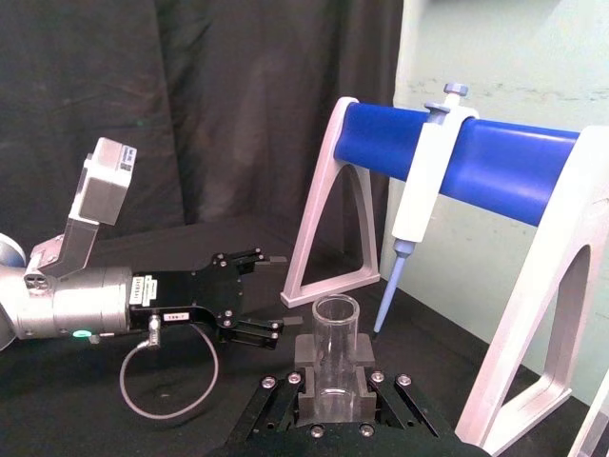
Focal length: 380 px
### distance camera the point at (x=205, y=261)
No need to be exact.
Looks like 63 centimeters.

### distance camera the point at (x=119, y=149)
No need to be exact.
Looks like 24 centimeters.

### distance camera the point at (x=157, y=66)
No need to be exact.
Looks like 64 centimeters.

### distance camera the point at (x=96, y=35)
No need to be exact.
Looks like 57 centimeters.

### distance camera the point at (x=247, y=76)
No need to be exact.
Looks like 72 centimeters.

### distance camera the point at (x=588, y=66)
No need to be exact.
Looks like 56 centimeters.

